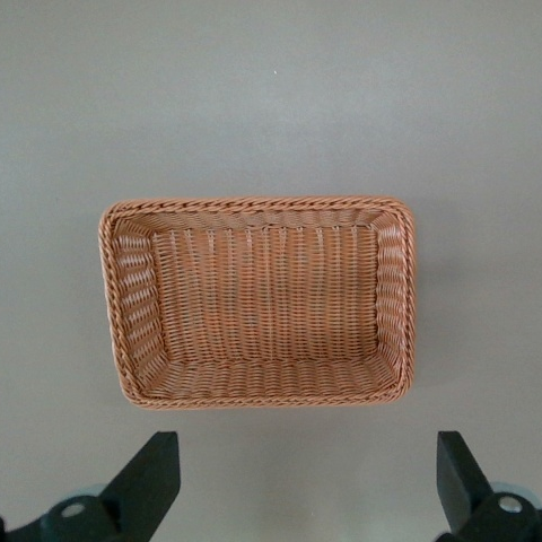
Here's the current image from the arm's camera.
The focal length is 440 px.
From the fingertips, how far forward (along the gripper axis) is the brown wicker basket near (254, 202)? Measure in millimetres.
323 mm

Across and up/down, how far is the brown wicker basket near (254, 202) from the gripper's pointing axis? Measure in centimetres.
7.9 cm left, 11.4 cm up

